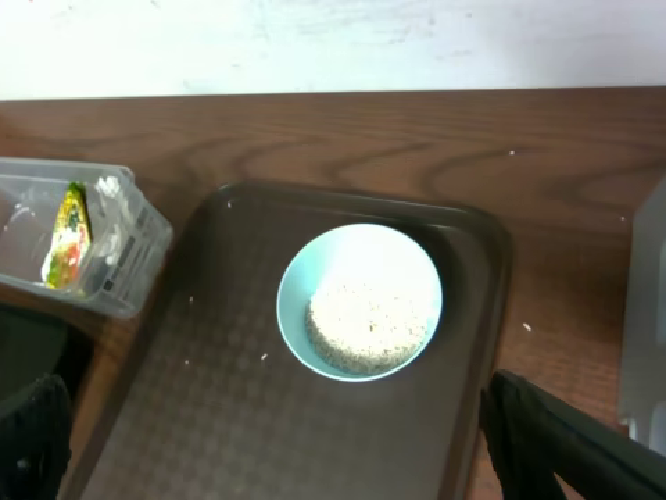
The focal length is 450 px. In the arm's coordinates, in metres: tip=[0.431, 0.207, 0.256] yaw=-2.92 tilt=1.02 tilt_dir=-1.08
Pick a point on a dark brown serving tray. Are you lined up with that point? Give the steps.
Dark brown serving tray: at (239, 428)
Where the gripper would land if lowered vertically: (421, 481)
Gap right in the picture ≈ -0.136 m
Gap up in the picture ≈ 0.041 m
Picture right, in the arm's axes = (cos(yaw), sin(yaw)) = (cos(-2.92), sin(-2.92)) = (-0.976, -0.220)
Picture up, in the arm's axes = (-sin(yaw), cos(yaw)) = (0.220, -0.976)
Move = gap right · picture right + gap up · picture up = -0.136 · (-0.976, -0.220) + 0.041 · (0.220, -0.976) = (0.142, -0.010) m
New position = tip + move = (0.431, 0.207) + (0.142, -0.010) = (0.573, 0.197) m
Length of the move = √(0.142² + (-0.010)²) = 0.142 m
Lined up (within 0.02 m)? 0.142 ≥ 0.02, so no
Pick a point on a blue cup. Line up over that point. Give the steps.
Blue cup: at (360, 252)
Where the gripper would land if lowered vertically: (421, 481)
Gap right in the picture ≈ -0.018 m
Gap up in the picture ≈ 0.162 m
Picture right, in the arm's axes = (cos(yaw), sin(yaw)) = (cos(-2.92), sin(-2.92)) = (-0.976, -0.220)
Picture up, in the arm's axes = (-sin(yaw), cos(yaw)) = (0.220, -0.976)
Move = gap right · picture right + gap up · picture up = -0.018 · (-0.976, -0.220) + 0.162 · (0.220, -0.976) = (0.053, -0.154) m
New position = tip + move = (0.431, 0.207) + (0.053, -0.154) = (0.484, 0.053) m
Length of the move = √(0.053² + (-0.154)²) = 0.163 m
Lined up to begin with (within 0.02 m)? 0.163 ≥ 0.02, so no
